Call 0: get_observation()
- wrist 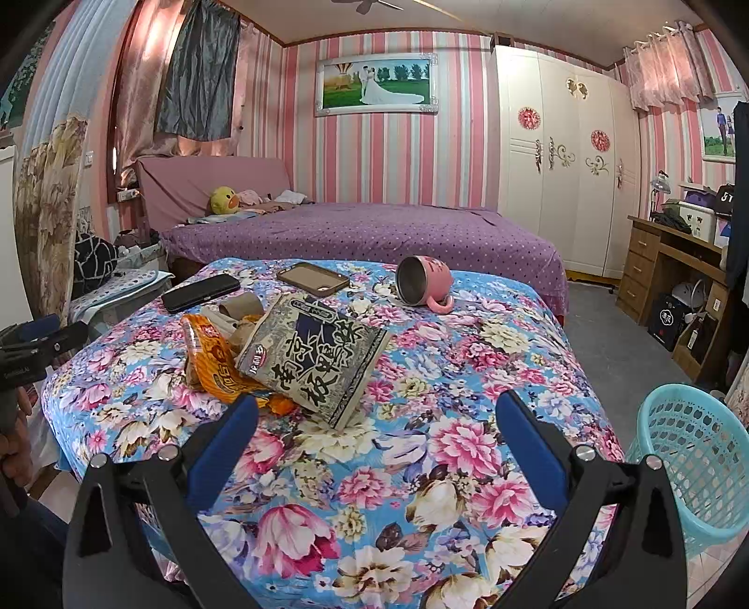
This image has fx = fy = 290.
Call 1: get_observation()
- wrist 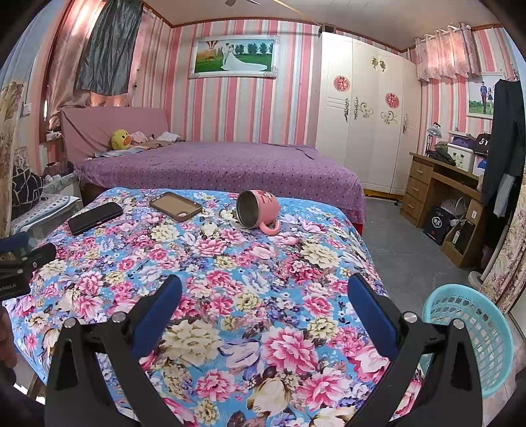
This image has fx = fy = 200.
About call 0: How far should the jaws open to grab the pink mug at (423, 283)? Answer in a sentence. It measures about 9.2 cm.
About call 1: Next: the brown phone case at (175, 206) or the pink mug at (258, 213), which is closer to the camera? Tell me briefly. Looks like the pink mug.
